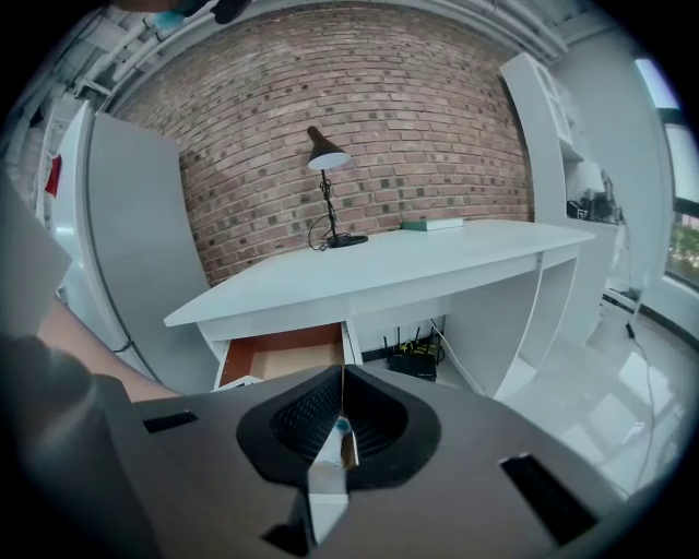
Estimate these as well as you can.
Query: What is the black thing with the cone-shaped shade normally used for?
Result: Lighting up a work area
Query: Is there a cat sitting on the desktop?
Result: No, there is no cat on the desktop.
Query: Find the distance between the flat book @ column 433, row 224 and the camera. Measure in centimeters.
Result: 53.0 cm
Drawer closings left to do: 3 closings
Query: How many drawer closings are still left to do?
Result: 3 closings
Query: In this picture, how far from the camera is the black lamp @ column 327, row 185, in centimeters?
Result: 58.3 cm
Query: Could you work out the distance between the surface at column 331, row 146 and the black lamp @ column 327, row 185, in centimeters?
Result: 16.1 cm
Query: closer to camera: the desk @ column 382, row 261 or the drawer @ column 281, row 356?
Result: the desk
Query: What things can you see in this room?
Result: There is a white desk with an open drawer, a black lamp, a flat green and white item, a black device with antennas, a brick wall and a window.
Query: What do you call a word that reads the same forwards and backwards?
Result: A palindrome
